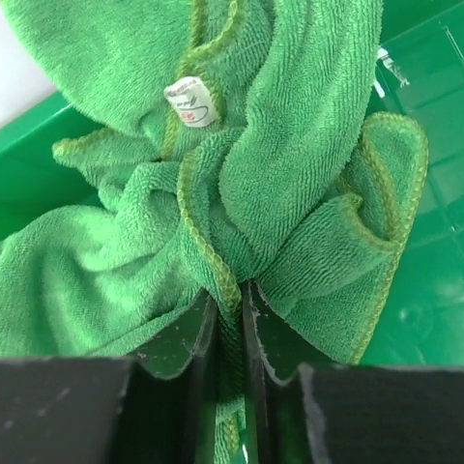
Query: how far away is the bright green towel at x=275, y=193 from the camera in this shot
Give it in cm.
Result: 11.9 cm.
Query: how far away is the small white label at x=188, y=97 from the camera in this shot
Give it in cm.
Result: 12.1 cm.
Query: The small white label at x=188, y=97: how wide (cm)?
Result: I'd put it at 1.2 cm.
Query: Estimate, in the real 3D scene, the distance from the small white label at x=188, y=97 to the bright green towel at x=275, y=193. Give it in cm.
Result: 4.2 cm
